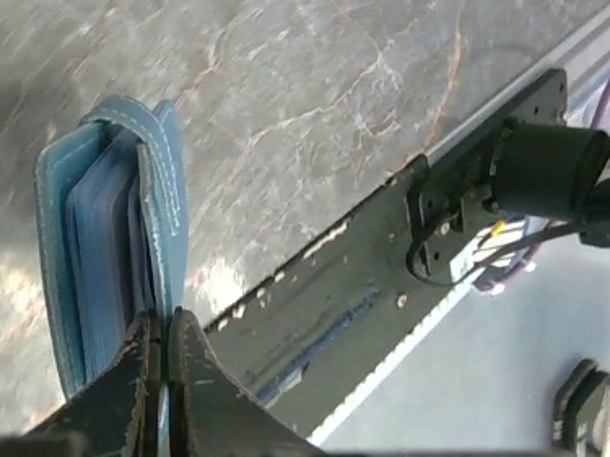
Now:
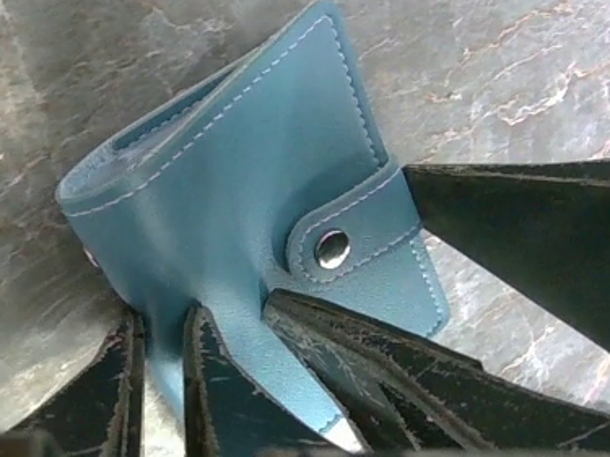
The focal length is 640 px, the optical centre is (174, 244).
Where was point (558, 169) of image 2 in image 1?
moved
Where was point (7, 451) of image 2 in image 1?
on the gripper
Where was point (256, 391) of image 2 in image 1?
on the gripper
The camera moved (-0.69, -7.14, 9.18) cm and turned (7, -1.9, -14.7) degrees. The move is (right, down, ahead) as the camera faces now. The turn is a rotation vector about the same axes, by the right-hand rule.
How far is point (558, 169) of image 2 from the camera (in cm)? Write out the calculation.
In image 1: it moved, so can't triangulate
Depth by eye ≈ 13.5 cm
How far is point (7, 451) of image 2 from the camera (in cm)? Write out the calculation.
In image 1: it moves with the camera, so can't triangulate
Depth by eye ≈ 3.5 cm
